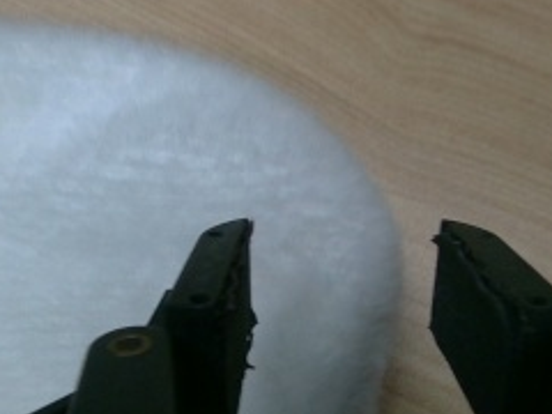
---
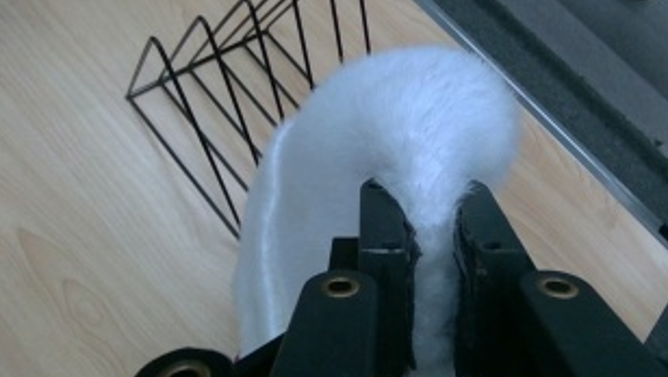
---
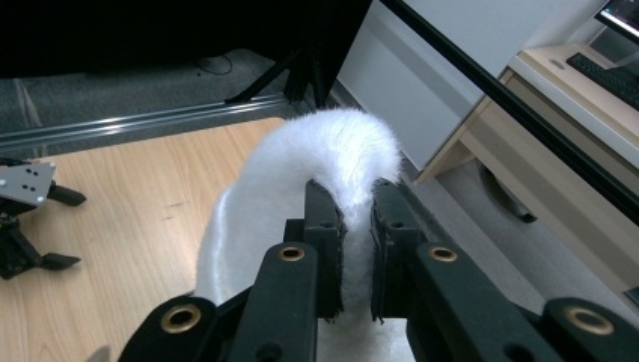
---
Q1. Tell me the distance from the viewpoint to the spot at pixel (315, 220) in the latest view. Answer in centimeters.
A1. Roughly 8.4 cm.

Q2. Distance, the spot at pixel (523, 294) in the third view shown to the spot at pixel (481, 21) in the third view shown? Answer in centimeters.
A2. Roughly 113.7 cm.

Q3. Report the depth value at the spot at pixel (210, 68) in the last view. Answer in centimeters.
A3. Roughly 169.9 cm.

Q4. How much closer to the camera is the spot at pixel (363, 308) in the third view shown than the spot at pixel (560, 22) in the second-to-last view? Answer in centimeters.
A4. 137.3 cm.

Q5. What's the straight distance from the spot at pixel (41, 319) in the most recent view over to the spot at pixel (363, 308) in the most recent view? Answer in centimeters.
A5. Roughly 45.9 cm.

